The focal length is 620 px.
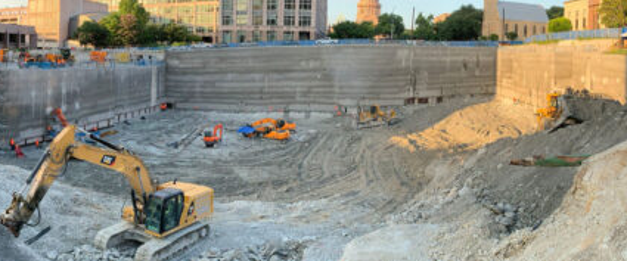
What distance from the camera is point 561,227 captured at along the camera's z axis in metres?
10.8

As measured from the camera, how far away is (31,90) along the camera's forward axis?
32.7 metres

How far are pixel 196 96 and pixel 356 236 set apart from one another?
36.2 meters

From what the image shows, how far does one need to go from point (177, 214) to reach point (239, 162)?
15.4 meters

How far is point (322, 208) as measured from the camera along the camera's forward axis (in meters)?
21.4

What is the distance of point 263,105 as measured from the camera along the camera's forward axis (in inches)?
1934

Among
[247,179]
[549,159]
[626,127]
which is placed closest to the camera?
[549,159]

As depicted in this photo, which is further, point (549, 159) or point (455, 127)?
point (455, 127)

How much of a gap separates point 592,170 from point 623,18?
42307 millimetres

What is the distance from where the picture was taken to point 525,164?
14.7m

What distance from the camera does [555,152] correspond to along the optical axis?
1990 cm

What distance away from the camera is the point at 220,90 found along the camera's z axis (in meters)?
50.3

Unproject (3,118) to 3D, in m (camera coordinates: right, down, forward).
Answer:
(-15.46, -0.59, 30.43)

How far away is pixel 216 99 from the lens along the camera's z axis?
165 feet

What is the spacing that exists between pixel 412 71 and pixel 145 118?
2089 centimetres

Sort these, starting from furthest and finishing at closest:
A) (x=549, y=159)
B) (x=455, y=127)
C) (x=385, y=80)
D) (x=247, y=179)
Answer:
(x=385, y=80)
(x=455, y=127)
(x=247, y=179)
(x=549, y=159)

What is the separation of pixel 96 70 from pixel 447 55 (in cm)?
2682

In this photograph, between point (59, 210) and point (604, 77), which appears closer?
point (59, 210)

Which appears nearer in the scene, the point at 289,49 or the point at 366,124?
the point at 366,124

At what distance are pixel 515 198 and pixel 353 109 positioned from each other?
3156cm

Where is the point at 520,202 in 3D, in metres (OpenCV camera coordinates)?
(5.29, 1.86, 16.27)

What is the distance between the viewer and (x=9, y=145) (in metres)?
30.2

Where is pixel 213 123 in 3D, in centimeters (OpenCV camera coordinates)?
(-712, -52, 4376)
